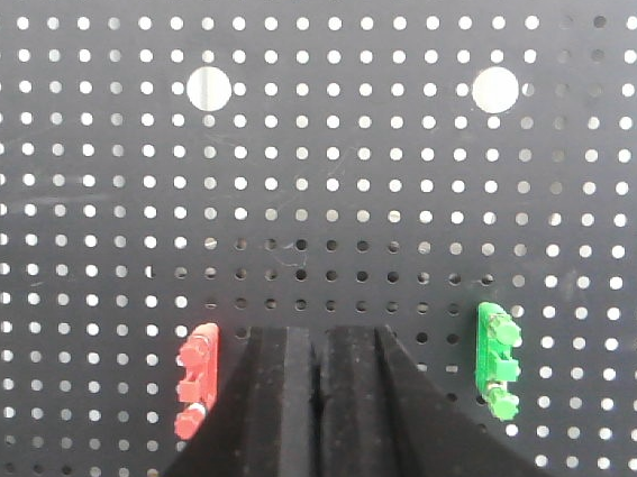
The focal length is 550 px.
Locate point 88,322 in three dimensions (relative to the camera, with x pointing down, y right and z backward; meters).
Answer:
(0.046, -0.126, -0.308)

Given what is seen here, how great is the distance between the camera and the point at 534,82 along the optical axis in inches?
11.23

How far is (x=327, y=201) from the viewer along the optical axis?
0.295 m

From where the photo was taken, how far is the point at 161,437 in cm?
31.6

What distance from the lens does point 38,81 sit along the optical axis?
11.52 inches

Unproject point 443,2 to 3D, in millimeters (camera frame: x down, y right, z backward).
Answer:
(-120, 63, -282)

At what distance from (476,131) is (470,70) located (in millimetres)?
32

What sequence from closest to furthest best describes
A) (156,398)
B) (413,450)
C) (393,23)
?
(413,450), (393,23), (156,398)

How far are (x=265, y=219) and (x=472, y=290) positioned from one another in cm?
11.6

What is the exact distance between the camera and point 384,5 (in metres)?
0.283

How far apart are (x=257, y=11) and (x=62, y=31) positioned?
10.2 centimetres

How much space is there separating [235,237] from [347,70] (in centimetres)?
10.6

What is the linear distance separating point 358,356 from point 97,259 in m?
0.237

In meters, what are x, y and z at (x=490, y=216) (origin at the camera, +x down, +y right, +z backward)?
(-0.012, 0.090, -0.293)

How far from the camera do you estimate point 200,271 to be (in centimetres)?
30.3

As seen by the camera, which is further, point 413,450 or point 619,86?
point 619,86

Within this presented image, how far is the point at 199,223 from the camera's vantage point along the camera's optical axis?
11.78 inches

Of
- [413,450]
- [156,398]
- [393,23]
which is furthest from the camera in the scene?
[156,398]

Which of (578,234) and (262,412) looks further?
(578,234)

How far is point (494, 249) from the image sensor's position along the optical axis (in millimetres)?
295

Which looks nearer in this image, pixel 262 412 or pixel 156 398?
pixel 262 412

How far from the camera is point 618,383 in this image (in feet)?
0.987

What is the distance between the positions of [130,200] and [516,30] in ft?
0.718
